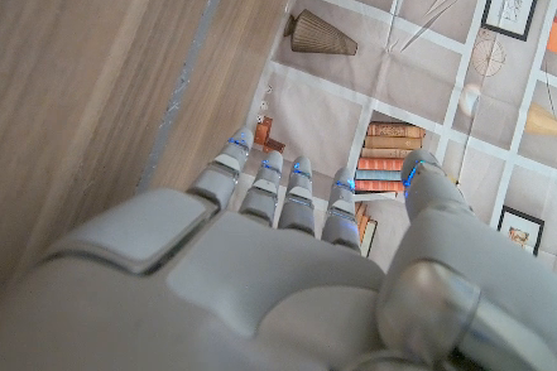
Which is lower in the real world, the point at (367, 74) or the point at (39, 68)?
The point at (39, 68).
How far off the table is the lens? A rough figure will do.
11 centimeters.
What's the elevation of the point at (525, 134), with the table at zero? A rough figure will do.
51 centimeters.
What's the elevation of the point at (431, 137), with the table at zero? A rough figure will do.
33 centimeters.
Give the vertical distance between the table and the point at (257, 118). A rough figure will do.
2 centimeters.
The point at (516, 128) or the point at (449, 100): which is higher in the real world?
The point at (516, 128).
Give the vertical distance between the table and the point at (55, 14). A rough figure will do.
0 centimeters.
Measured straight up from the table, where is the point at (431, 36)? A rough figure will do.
27 centimeters.
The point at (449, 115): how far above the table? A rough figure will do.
35 centimeters.
